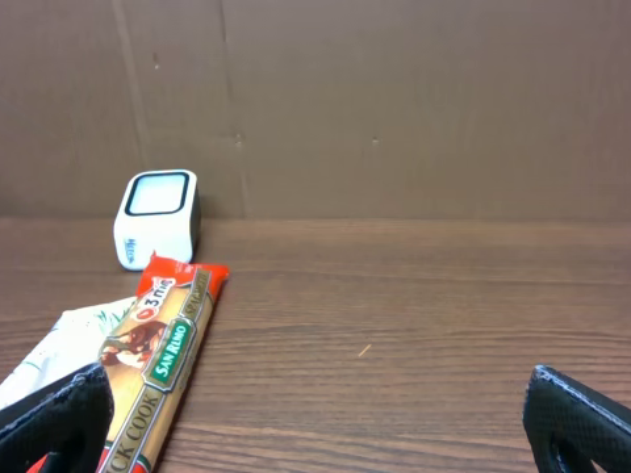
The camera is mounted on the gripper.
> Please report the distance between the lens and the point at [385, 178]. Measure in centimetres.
around 62.1 centimetres
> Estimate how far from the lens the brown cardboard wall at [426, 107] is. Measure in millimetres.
around 572 millimetres
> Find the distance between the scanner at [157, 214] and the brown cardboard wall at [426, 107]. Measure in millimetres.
around 376 millimetres
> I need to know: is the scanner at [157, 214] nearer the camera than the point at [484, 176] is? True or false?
true
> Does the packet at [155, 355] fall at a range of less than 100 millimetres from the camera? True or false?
false
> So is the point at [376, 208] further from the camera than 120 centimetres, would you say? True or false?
false
